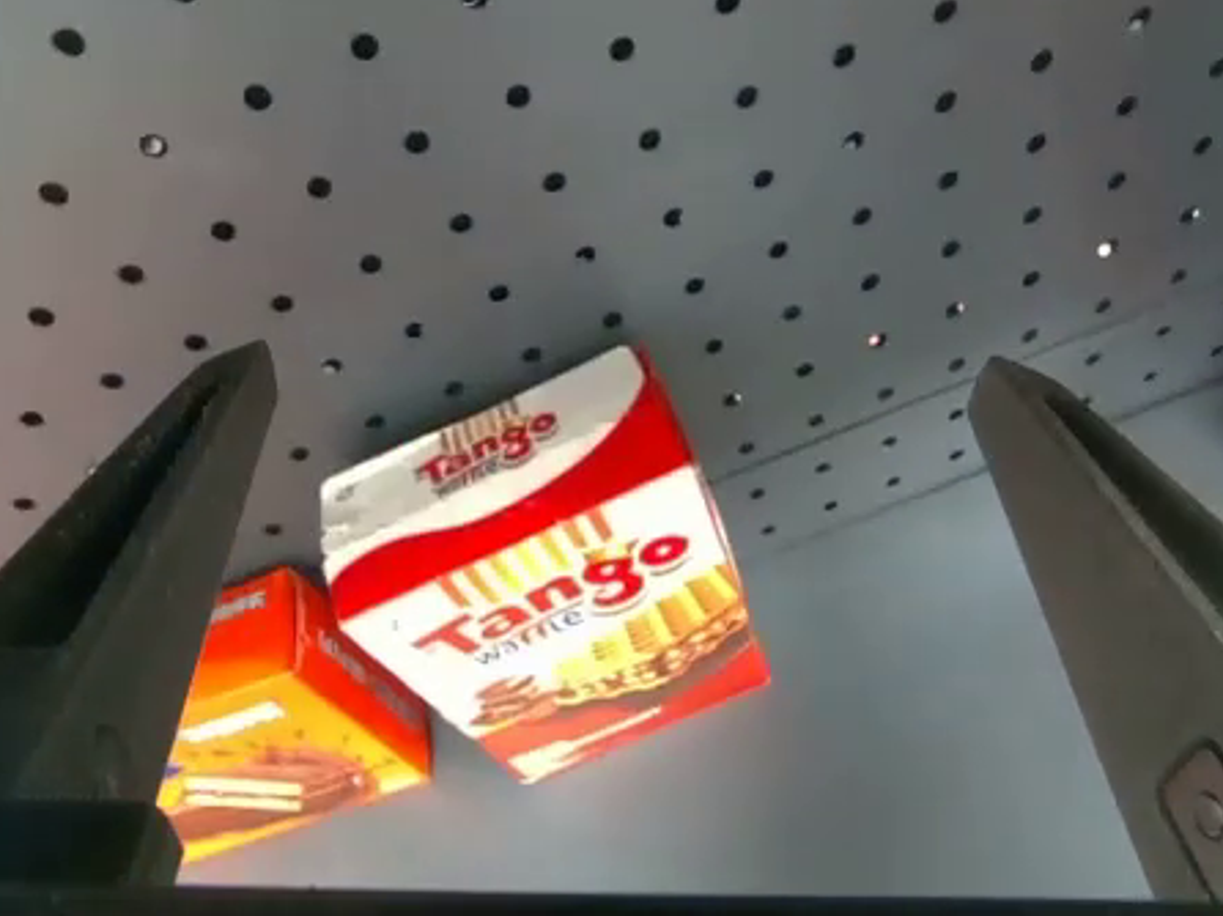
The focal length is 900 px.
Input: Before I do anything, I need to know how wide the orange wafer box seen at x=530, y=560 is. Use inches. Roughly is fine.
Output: 4
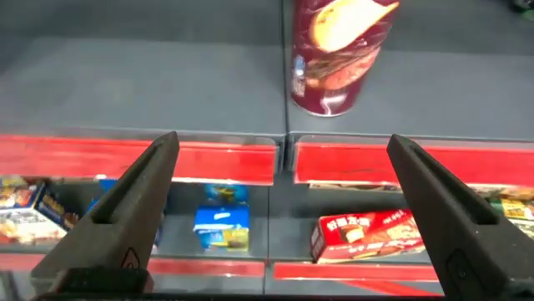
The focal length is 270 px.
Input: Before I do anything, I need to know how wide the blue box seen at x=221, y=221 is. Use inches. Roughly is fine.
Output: 4
